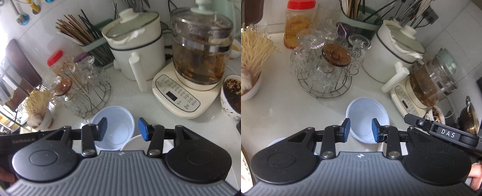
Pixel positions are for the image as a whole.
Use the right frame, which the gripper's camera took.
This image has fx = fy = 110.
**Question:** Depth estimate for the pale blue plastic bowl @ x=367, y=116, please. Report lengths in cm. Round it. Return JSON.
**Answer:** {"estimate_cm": 31}

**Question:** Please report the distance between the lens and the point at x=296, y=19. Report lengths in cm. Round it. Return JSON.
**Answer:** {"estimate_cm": 24}

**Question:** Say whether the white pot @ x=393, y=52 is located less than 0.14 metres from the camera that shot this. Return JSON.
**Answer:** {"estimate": false}

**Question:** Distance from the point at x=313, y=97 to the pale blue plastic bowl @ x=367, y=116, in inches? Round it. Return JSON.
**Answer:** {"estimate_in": 6}

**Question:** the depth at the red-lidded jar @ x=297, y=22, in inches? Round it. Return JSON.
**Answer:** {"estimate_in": 10}

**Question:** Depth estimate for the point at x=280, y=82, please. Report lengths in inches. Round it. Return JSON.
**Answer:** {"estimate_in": 10}

